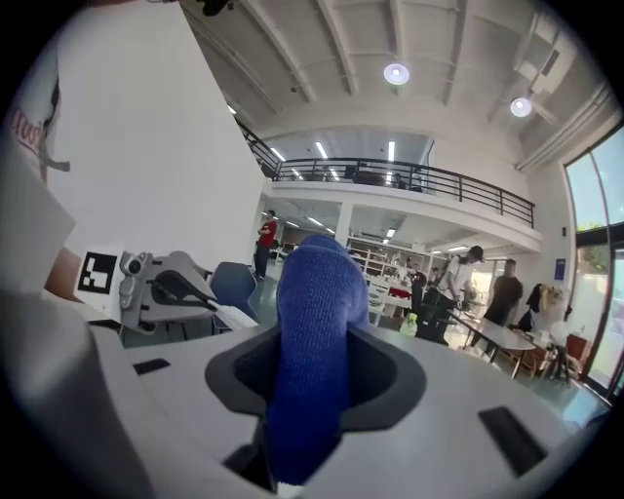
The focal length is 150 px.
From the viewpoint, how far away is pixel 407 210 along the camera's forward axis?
2.86m

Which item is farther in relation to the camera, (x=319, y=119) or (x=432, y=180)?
(x=319, y=119)

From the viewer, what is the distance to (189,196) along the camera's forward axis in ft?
3.92

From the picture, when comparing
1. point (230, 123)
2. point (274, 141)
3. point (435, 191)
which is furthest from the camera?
point (274, 141)

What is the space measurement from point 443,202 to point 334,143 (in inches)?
184.69

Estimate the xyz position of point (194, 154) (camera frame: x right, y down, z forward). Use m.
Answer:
(-1.224, -0.970, 1.089)

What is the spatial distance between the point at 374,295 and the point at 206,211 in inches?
104.56

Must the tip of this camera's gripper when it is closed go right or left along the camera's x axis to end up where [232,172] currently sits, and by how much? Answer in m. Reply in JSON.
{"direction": "left", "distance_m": 1.032}

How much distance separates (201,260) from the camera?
58.43 inches

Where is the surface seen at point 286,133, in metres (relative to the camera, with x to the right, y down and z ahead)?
(-1.027, -4.173, 4.399)

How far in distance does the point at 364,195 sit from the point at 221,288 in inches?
128.78

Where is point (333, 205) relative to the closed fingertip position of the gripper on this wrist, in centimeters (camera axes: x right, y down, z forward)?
(52.9, -127.7, 381.3)

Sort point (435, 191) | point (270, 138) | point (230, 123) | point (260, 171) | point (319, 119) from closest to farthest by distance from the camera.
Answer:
point (230, 123) < point (260, 171) < point (435, 191) < point (319, 119) < point (270, 138)

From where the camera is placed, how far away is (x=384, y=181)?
3455mm

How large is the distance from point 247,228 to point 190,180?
1.03 metres

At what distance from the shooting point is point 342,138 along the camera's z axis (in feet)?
15.79

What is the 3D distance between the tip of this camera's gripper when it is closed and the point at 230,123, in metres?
2.22

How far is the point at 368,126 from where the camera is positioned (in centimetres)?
341.9

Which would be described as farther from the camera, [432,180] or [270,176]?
[270,176]

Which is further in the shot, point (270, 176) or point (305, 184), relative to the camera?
point (270, 176)

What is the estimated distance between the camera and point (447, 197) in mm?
2713

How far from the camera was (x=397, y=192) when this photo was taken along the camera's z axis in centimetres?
286.6

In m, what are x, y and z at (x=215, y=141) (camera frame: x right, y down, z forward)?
(-1.111, -1.214, 1.246)

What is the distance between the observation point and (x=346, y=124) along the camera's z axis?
3.59m

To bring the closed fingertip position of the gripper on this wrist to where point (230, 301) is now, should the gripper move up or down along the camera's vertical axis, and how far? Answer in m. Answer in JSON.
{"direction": "down", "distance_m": 0.441}

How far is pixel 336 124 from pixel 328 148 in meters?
1.96

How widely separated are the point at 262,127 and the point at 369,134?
412.2cm
